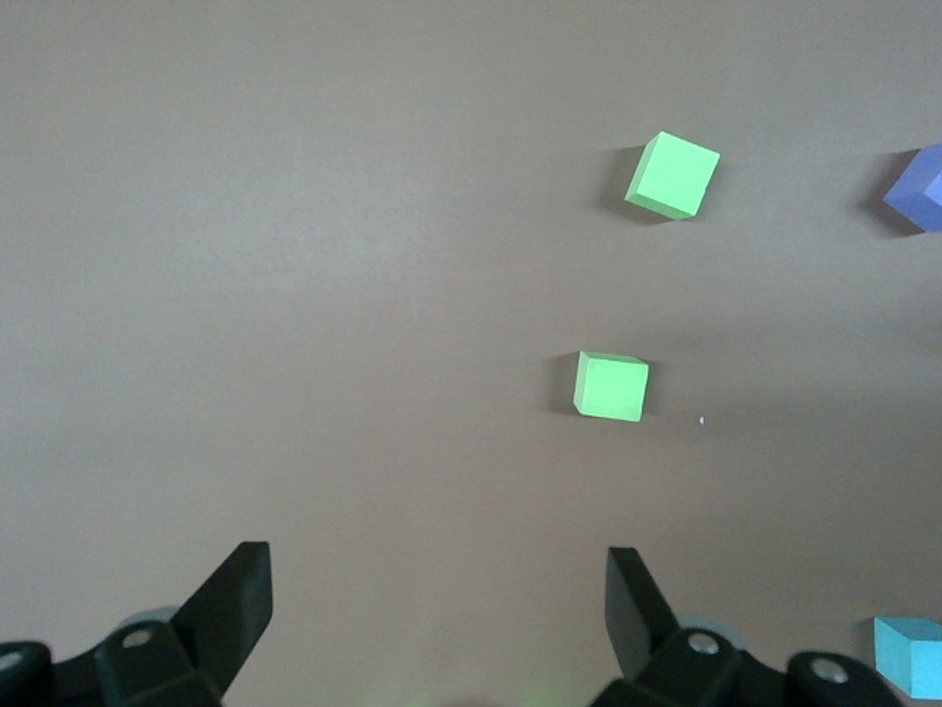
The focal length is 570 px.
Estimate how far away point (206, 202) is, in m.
0.62
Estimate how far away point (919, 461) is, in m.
0.63
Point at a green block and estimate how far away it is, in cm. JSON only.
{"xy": [674, 168], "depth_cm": 53.7}
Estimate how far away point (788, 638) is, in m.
0.67
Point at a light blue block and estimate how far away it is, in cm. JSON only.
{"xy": [907, 644], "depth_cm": 61.0}
